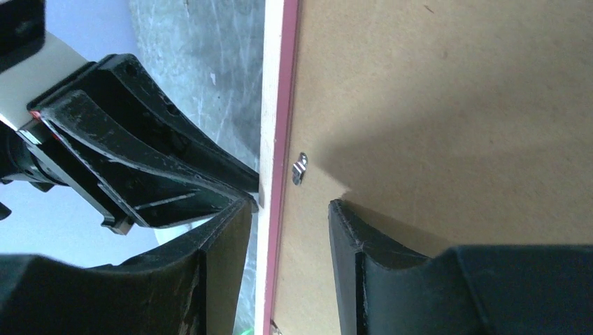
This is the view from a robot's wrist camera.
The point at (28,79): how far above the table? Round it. around 4 in
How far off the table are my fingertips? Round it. around 1 in
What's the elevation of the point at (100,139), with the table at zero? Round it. around 4 in
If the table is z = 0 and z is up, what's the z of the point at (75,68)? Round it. around 4 in
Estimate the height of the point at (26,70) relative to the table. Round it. around 4 in
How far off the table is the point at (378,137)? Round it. around 0 in
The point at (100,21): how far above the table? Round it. around 1 in
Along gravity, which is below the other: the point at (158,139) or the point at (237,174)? the point at (237,174)
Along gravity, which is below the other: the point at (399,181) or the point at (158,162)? the point at (399,181)
